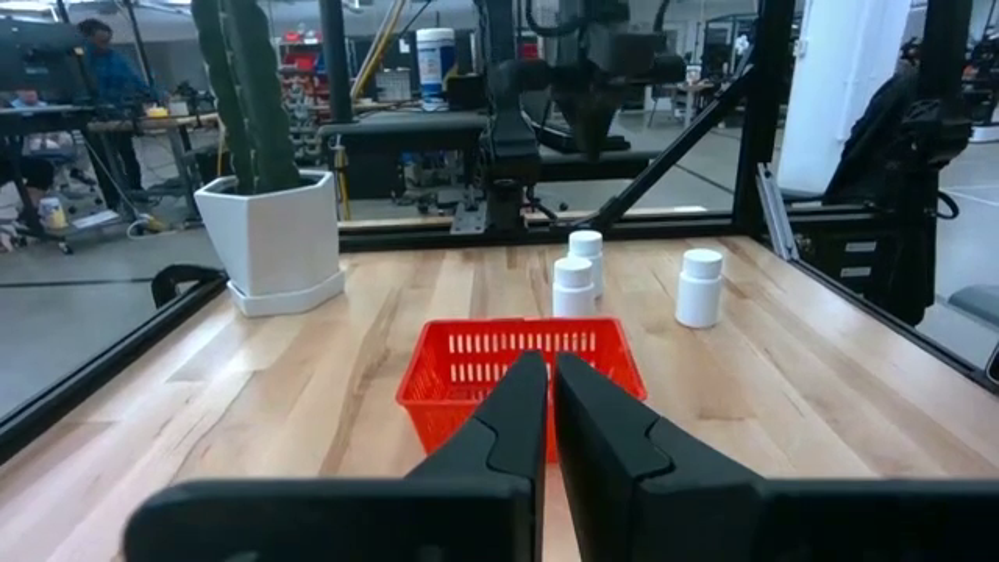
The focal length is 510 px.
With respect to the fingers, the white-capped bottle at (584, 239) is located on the right.
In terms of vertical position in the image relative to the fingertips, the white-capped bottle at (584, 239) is further up.
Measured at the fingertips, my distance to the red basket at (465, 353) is 0.293 meters.
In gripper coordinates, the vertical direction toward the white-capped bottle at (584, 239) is down.
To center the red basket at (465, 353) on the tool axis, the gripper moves 0.041 meters to the left and 0.130 meters down.
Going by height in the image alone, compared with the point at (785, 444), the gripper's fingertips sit higher.
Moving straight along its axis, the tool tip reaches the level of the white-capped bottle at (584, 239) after 0.408 meters.
